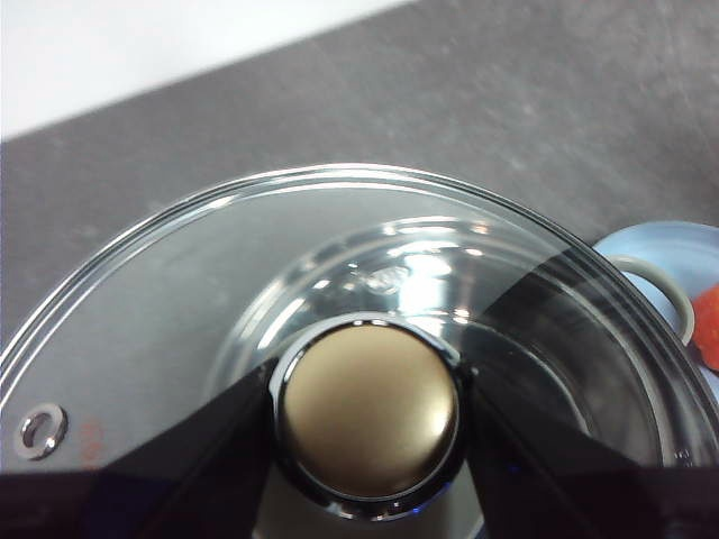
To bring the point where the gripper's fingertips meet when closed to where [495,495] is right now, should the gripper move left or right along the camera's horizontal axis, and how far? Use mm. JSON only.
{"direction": "right", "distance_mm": 25}

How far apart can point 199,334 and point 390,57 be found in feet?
1.85

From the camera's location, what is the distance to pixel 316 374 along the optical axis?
4.15 inches

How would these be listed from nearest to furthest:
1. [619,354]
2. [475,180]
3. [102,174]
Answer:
[619,354]
[475,180]
[102,174]

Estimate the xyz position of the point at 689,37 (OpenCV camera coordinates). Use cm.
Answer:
(40.6, -29.5, 64.6)

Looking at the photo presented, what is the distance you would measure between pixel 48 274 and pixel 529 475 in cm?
52.7

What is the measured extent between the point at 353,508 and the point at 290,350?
0.03 meters

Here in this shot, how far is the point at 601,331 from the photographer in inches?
6.68

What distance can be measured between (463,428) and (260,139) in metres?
0.53

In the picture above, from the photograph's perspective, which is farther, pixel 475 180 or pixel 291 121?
pixel 291 121

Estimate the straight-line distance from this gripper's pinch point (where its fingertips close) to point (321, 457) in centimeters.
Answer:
3.6

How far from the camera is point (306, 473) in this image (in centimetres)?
9.8

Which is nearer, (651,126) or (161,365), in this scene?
(161,365)

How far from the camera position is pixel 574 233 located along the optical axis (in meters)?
0.48

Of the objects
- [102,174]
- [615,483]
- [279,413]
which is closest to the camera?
[615,483]

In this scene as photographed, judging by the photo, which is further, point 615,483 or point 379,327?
point 379,327

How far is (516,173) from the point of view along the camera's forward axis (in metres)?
0.53

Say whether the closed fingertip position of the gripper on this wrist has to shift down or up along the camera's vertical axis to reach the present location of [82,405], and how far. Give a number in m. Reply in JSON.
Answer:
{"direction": "down", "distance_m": 0.020}

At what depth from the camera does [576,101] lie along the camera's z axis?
588mm

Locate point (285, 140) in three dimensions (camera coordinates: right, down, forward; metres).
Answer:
(-0.093, -0.147, 0.579)

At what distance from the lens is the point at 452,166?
54.0 cm

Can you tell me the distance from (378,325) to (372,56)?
0.62 metres

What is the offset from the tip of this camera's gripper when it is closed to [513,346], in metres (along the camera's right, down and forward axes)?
(0.051, 0.000, 0.046)

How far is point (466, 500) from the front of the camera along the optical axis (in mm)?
120

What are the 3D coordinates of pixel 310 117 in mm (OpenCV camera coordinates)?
(-68, -180, 601)

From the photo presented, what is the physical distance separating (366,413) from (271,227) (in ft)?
0.35

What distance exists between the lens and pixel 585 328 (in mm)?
172
